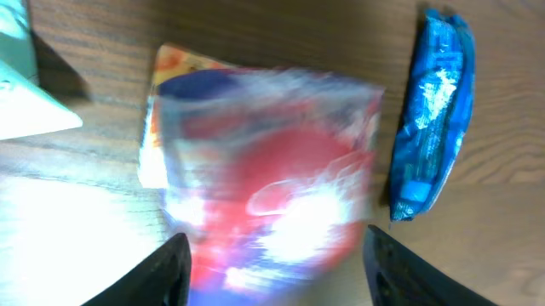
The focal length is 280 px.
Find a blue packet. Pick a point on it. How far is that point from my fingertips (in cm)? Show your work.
Where the fingertips would meet: at (269, 253), depth ≈ 9.5 cm
Blue packet: at (439, 93), depth ≈ 23.1 cm
Forward = object depth - fingertip depth = 23.1 - 9.5 = 13.6 cm
Right of the fingertips ≈ 14.3 cm
Down from the fingertips ≈ -8.4 cm
Straight-line distance = sqrt(forward^2 + right^2 + down^2) = sqrt(13.6^2 + 14.3^2 + (-8.4)^2) = 21.4 cm
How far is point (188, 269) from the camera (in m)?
0.09
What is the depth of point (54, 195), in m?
0.15
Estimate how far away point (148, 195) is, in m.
0.17
